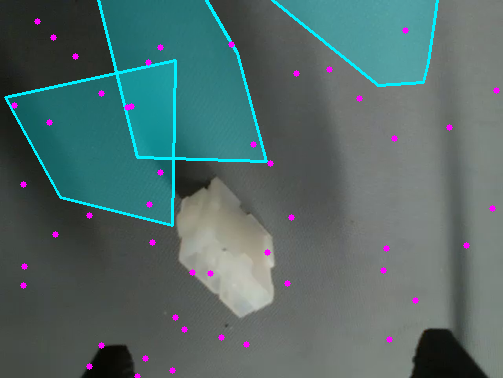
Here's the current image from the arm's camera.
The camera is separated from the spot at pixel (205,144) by 14.1 centimeters.
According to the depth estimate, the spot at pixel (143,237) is 15.7 centimeters from the camera.
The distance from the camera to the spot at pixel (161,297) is 17.0 centimeters.
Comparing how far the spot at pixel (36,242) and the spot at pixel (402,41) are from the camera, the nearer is the spot at pixel (402,41).
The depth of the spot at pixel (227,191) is 14.8 centimeters.
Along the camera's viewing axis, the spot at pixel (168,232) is 15.6 centimeters out.
